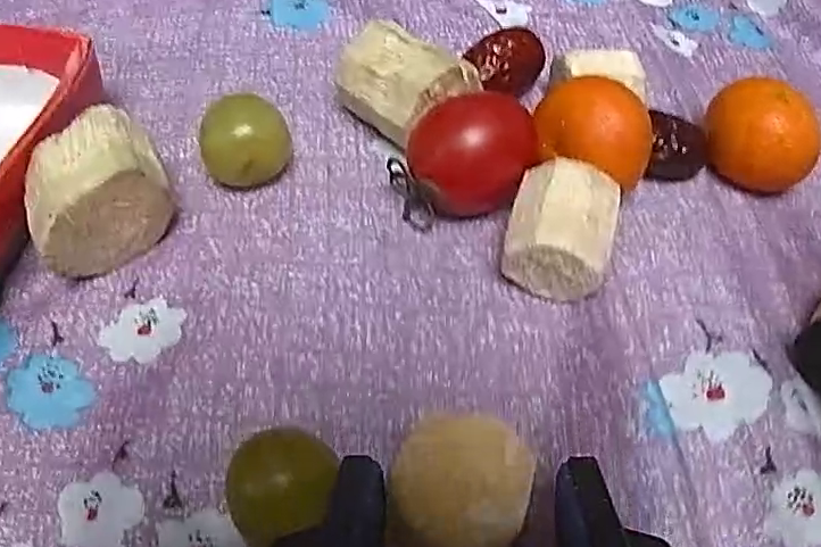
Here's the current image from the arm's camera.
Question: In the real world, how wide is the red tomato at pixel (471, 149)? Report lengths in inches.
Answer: About 1.3in.

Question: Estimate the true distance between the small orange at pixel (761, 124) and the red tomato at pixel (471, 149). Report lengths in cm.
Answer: approx 8.6cm

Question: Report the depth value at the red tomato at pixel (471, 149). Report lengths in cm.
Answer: Approximately 16.2cm.

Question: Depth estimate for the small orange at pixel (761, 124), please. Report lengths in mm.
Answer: Roughly 181mm.

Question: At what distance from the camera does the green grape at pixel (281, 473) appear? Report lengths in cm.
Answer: Its depth is about 11.3cm.

